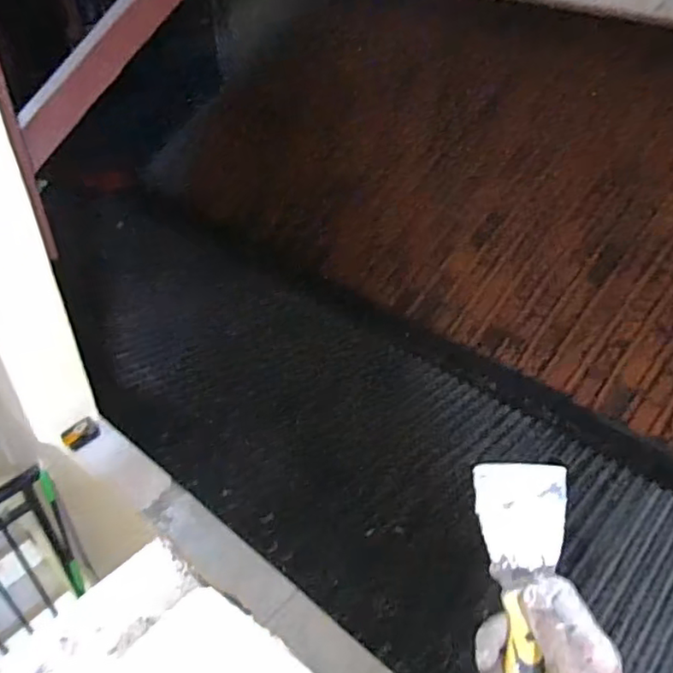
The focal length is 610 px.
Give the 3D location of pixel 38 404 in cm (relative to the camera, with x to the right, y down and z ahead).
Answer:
(-83.7, 19.3, 163.7)

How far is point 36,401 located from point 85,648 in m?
1.284

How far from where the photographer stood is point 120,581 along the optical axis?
1.851 ft

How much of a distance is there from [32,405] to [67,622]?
125.9 cm

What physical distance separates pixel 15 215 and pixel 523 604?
1339mm

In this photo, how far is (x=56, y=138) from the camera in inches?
54.02

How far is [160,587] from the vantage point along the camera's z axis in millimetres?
554

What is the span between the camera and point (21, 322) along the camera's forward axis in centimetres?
151.2

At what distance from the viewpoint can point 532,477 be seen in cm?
47.0

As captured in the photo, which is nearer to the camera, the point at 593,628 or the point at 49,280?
the point at 593,628

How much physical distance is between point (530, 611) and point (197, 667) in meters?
0.270

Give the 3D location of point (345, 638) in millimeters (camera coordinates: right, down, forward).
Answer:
(17, 667, 1313)

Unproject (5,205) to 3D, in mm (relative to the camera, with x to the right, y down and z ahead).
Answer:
(-741, -288, 1320)

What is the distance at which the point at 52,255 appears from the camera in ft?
4.889

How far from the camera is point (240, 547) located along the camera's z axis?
1.459m

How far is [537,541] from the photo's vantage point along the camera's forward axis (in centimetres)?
44.9

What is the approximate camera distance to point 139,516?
1598 mm

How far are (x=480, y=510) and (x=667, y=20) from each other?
0.973m

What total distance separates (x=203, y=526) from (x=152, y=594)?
3.261 feet
